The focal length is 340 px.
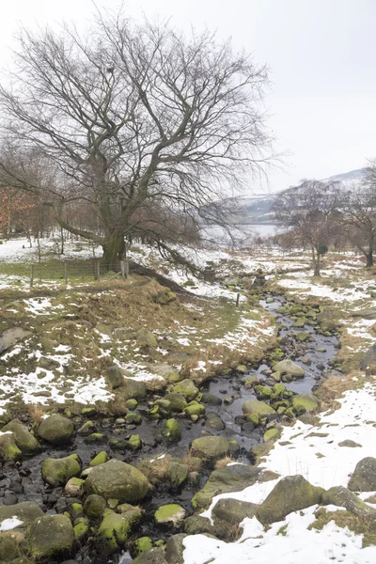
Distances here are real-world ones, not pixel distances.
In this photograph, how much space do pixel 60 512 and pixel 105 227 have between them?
1649 centimetres

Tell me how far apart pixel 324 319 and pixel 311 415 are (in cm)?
1154

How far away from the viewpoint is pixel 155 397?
33.9ft

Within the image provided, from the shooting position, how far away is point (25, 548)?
4.87 metres

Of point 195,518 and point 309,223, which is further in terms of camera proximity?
point 309,223

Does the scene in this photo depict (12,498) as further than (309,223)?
No

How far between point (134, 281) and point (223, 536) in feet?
45.8

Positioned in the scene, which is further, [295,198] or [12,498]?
[295,198]

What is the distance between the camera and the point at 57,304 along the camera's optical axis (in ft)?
42.7

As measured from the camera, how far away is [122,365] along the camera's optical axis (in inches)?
460

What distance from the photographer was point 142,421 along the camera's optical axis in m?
9.08

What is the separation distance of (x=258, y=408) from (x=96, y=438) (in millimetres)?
4376

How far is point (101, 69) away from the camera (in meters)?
17.4

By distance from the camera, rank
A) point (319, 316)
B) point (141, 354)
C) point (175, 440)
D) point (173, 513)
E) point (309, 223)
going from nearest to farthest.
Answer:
point (173, 513) < point (175, 440) < point (141, 354) < point (319, 316) < point (309, 223)

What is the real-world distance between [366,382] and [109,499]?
8042 mm

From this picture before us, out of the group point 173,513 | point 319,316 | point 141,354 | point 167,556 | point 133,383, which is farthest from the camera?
point 319,316

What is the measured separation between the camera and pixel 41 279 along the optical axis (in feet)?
60.0

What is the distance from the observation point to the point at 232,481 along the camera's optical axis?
6410 mm

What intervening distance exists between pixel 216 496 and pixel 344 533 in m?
2.41

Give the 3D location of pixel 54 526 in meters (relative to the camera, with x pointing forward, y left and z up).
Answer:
(5.03, 1.95, -3.59)

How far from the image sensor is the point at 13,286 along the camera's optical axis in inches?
547

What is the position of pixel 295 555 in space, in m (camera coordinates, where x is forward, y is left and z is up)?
(3.91, -1.23, -3.12)

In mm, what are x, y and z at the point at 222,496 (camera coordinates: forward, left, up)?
(5918, -593, -3711)
